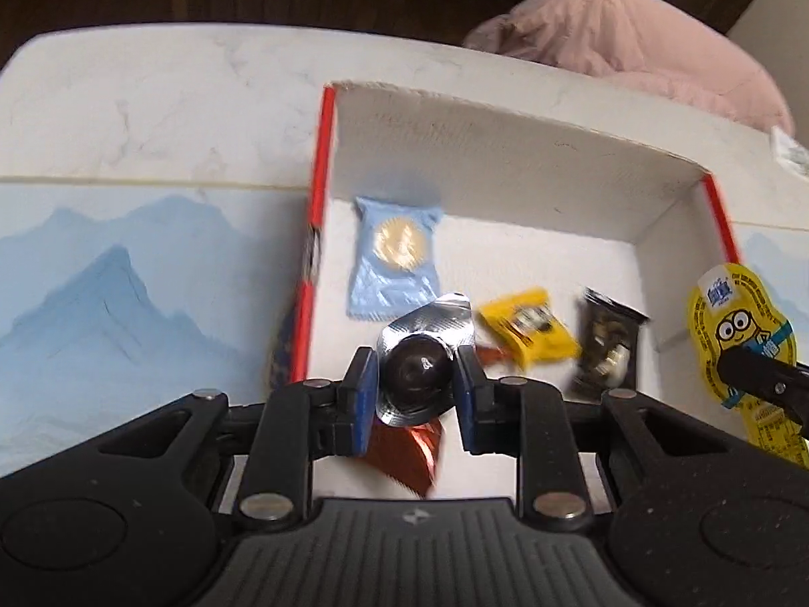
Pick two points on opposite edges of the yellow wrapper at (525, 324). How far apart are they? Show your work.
True span ≈ 5.1 cm
Opposite edges: (509, 296), (547, 361)
Apparent span = √((547 − 509)² + (361 − 296)²) = 75 px
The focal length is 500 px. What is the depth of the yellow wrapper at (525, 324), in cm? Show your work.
Depth = focal length × true span / apparent span = 500 × 5.1 / 75 = 34.0 cm
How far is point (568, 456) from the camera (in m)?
0.073
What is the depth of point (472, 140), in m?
0.308
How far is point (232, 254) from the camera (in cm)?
31.5
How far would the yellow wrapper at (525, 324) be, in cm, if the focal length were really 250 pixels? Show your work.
Depth = focal length × true span / apparent span = 250 × 5.1 / 75 = 17.0 cm
